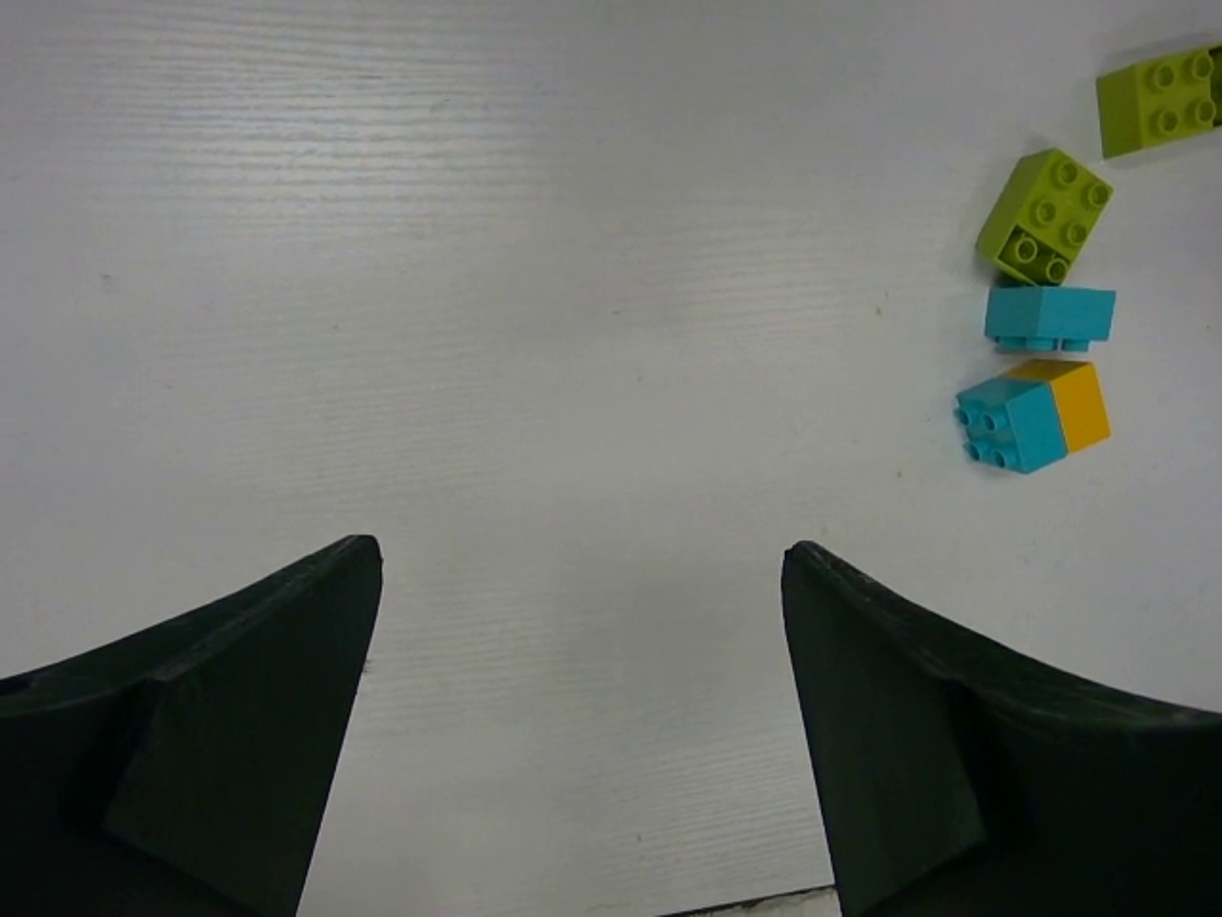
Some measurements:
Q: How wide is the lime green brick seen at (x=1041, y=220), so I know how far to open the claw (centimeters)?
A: 3.6 centimeters
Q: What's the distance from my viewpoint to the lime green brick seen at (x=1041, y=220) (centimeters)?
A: 28.0 centimeters
